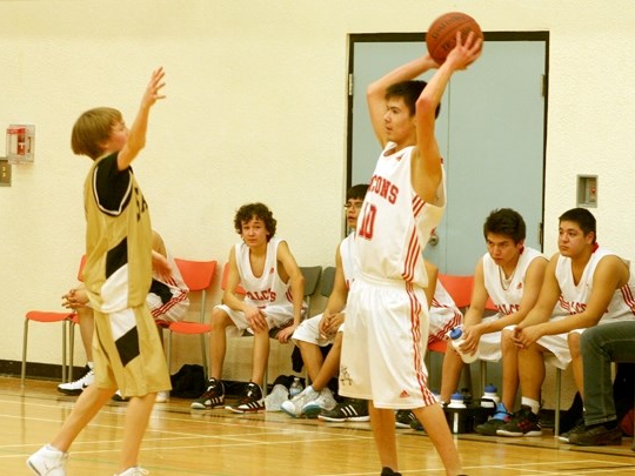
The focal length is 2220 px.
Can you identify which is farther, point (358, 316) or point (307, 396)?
point (307, 396)

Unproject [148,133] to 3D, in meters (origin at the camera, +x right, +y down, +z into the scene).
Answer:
(-1.28, -0.79, 16.83)

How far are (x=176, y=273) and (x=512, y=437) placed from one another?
12.2 ft

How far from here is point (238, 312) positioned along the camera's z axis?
49.0 ft

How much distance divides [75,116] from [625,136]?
16.8 feet

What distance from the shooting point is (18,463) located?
1008 centimetres

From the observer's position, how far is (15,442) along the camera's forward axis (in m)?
11.4

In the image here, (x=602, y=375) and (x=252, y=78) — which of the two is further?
(x=252, y=78)

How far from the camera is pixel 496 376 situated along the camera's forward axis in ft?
47.5

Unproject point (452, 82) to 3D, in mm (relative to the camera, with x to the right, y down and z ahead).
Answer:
(904, -1042, 14910)

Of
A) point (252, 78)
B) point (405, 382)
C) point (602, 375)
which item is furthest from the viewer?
point (252, 78)

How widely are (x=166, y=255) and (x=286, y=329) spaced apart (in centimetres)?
147

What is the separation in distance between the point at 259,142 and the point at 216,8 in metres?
1.06

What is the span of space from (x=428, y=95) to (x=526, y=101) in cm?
655

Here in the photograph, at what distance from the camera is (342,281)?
14099mm

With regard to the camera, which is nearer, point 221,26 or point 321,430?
point 321,430

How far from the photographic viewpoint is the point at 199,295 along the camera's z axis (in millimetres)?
16274

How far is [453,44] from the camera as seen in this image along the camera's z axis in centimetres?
846

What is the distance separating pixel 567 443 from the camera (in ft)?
40.6

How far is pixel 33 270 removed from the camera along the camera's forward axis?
1747 cm

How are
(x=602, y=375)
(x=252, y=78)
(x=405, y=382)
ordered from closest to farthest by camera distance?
1. (x=405, y=382)
2. (x=602, y=375)
3. (x=252, y=78)

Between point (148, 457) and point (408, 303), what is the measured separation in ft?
8.76

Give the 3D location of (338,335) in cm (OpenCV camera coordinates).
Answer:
(13, 62, 1402)
